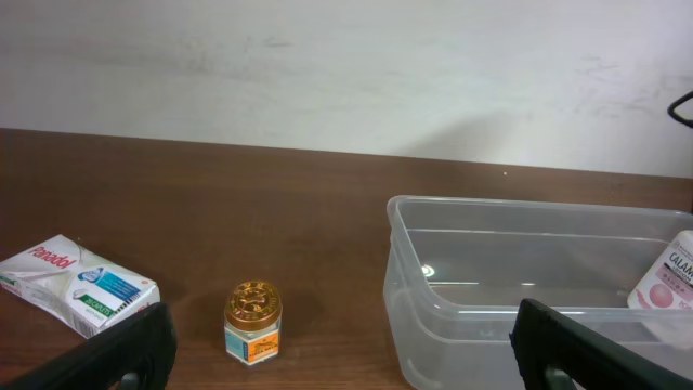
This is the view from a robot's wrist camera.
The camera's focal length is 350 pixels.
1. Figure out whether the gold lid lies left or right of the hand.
Left.
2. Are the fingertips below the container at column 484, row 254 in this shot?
Yes.
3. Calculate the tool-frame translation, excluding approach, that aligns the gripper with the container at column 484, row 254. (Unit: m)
Right: 0.135 meters and down: 0.133 meters.
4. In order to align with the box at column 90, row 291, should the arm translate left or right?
Left.
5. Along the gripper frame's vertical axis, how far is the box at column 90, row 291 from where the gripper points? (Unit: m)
Down: 0.105 meters.
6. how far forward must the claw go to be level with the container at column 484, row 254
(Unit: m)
0.217 meters.
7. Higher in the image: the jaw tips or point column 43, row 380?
The jaw tips.
